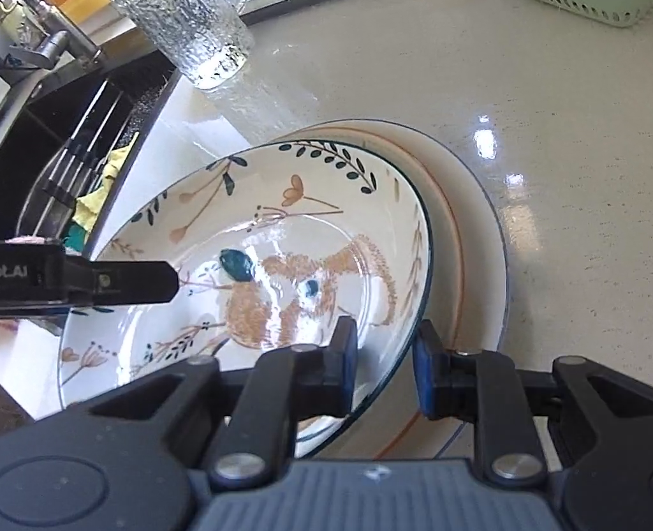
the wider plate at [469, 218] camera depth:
18cm
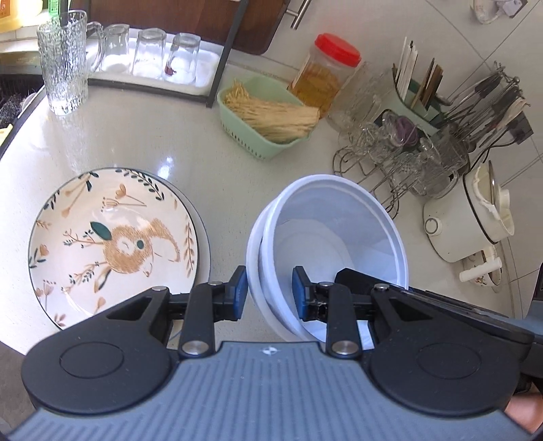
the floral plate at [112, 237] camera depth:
23cm
